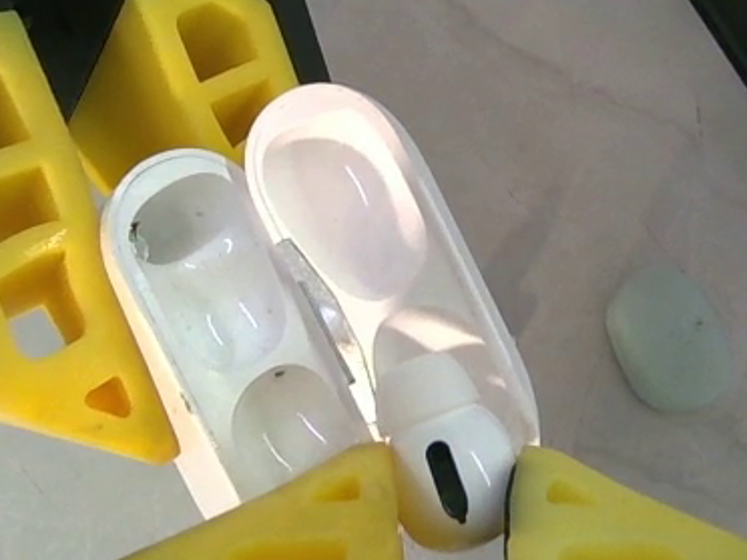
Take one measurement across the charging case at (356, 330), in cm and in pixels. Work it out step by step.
Actual span ~ 4.3 cm
Edges: (171, 420), (479, 271)
Span in the image = sqrt((479 - 171)**2 + (420 - 271)**2) = 342 px
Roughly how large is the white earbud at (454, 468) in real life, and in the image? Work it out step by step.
Actual span ~ 2.2 cm
Edges: (427, 353), (473, 544)
Span in the image = sqrt((473 - 427)**2 + (544 - 353)**2) = 196 px
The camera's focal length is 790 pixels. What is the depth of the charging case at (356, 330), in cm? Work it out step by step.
Distance from the camera = focal length * actual span / span in the image = 790 * 4.3 / 342 = 9.9 cm
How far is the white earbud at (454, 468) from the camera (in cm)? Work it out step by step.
Distance from the camera = focal length * actual span / span in the image = 790 * 2.2 / 196 = 8.9 cm
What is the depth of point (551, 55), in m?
0.40
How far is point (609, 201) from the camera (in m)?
0.37
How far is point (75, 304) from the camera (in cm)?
9.8
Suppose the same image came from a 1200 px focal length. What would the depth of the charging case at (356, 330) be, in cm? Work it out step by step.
Distance from the camera = focal length * actual span / span in the image = 1200 * 4.3 / 342 = 15.1 cm
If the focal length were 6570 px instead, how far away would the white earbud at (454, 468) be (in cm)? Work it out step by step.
Distance from the camera = focal length * actual span / span in the image = 6570 * 2.2 / 196 = 73.7 cm
